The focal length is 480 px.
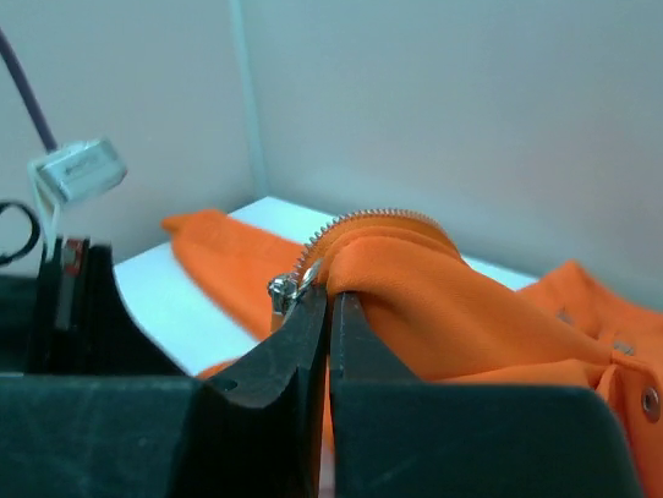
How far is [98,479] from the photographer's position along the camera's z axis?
1.21 inches

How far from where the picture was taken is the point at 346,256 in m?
0.136

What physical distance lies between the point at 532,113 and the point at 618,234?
7.85 inches

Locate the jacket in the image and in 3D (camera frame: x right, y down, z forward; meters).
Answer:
(461, 299), at (0.040, 0.015, 0.146)

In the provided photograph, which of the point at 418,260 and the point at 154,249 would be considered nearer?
the point at 418,260

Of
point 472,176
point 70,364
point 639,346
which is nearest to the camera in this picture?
point 70,364

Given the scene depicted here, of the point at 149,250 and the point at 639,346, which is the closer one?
the point at 639,346

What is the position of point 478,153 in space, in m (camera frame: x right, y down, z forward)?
(0.219, -0.141, 0.700)

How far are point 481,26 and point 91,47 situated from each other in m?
0.558

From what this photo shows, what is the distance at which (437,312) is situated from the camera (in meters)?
0.141

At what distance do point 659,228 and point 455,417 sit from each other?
2.275 ft

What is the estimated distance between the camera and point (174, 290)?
68.9 cm

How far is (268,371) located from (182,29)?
0.862 metres

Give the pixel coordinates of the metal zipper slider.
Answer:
(285, 288)

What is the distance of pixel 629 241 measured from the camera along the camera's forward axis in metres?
0.620

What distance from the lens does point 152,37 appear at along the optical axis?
0.773 metres

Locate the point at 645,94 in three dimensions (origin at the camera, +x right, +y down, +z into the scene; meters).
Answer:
(0.366, -0.180, 0.535)

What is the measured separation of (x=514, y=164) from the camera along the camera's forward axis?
67.4cm

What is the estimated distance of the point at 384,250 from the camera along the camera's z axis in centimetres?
13.7
